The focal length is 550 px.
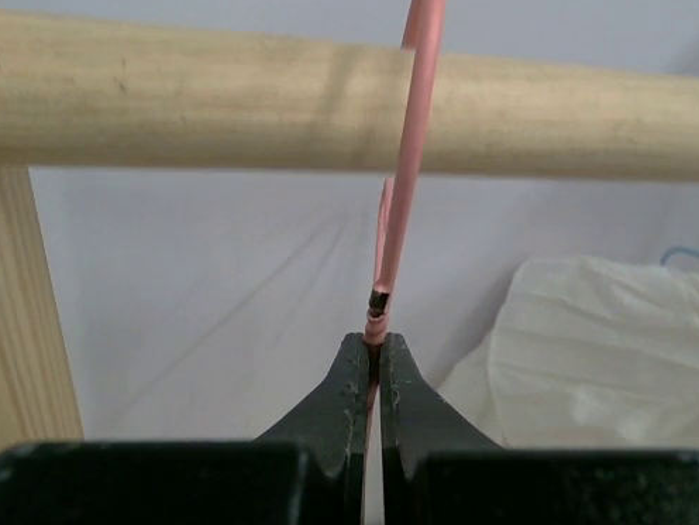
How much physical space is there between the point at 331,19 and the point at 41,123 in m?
0.26

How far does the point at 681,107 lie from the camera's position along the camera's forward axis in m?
0.13

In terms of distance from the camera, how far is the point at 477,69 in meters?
0.12

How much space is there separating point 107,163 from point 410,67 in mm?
64

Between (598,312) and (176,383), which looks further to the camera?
(176,383)

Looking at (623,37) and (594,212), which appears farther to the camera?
(594,212)

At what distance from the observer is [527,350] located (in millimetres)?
419

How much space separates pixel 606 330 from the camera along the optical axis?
0.37 m

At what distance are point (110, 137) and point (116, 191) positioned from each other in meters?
0.25

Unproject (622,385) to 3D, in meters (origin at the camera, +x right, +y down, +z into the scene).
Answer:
(0.182, 0.082, 0.354)

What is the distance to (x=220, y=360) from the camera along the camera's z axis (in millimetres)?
430

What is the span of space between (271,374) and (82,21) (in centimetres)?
37.5

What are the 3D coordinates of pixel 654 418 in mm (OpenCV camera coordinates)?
(192, 98, 331)

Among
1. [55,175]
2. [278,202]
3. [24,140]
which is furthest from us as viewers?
[278,202]

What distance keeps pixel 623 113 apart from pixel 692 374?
0.26 metres

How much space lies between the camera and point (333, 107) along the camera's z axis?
0.11 metres

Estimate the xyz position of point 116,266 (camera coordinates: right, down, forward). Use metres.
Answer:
(-0.151, 0.002, 0.365)

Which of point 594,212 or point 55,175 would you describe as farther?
point 594,212

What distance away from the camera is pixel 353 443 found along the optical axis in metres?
0.08

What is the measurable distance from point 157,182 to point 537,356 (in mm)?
295

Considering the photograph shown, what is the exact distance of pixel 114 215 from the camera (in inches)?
13.65

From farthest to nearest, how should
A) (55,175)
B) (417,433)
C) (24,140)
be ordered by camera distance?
(55,175), (24,140), (417,433)

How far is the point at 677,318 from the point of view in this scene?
328 mm
